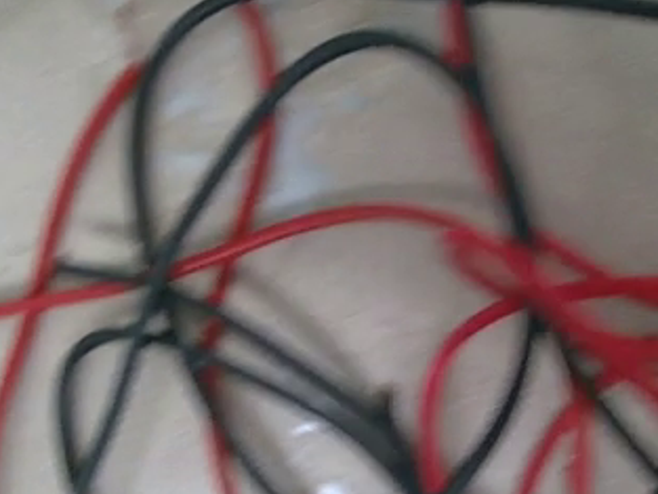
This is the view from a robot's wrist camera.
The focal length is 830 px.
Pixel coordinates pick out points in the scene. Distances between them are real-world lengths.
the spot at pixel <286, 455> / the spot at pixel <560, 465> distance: 2.1 in.
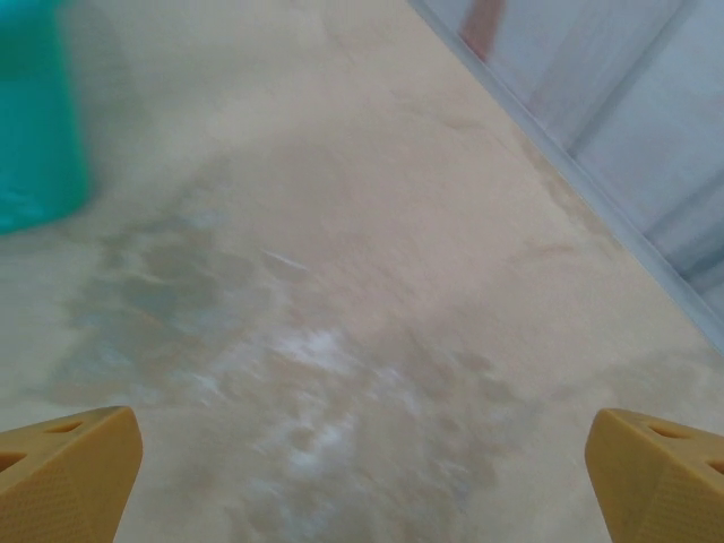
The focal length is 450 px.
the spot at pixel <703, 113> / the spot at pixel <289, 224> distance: 8.6 in.
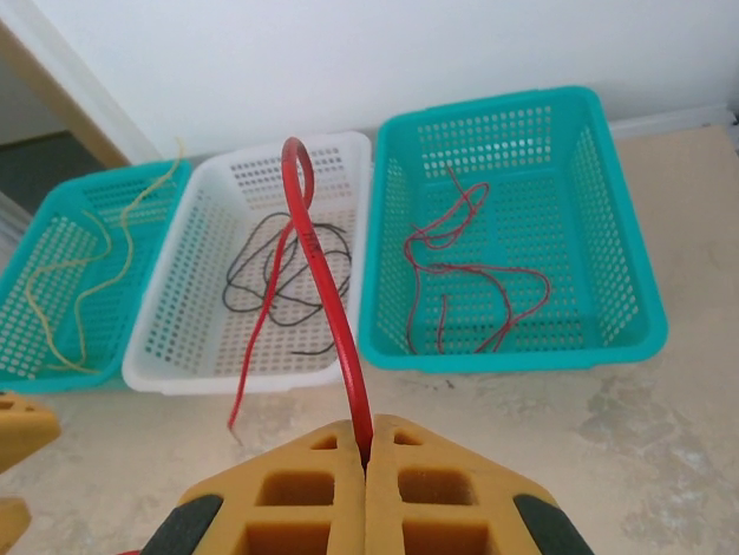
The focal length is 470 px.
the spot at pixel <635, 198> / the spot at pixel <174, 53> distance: 25.6 in.
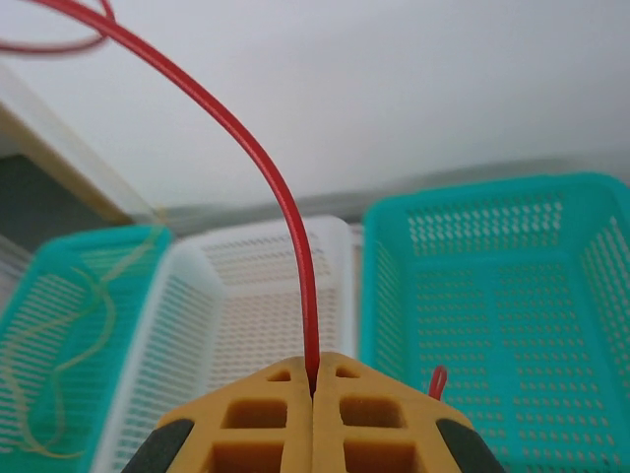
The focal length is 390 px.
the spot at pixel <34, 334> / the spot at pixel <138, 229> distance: 9.1 in.
